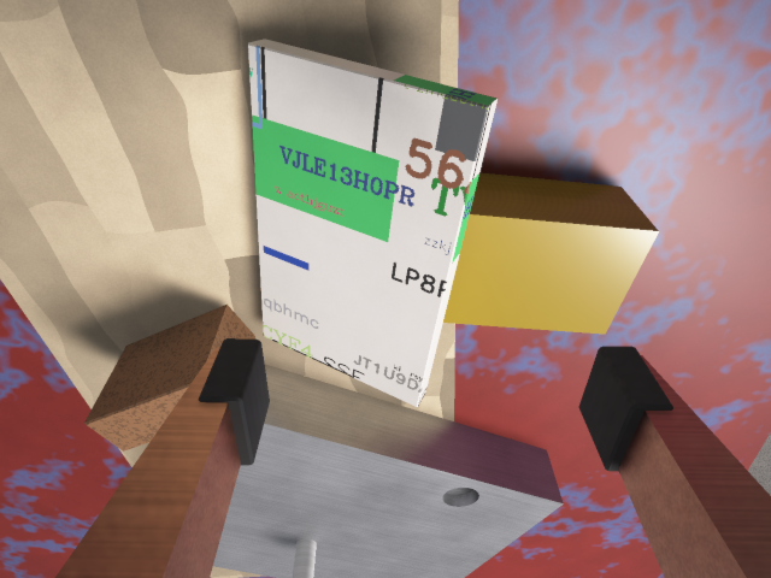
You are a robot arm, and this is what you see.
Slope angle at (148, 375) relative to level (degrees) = 90
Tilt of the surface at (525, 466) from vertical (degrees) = 0
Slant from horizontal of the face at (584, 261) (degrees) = 0
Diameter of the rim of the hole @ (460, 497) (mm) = 21
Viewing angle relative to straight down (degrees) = 38
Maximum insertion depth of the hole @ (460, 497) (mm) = 7
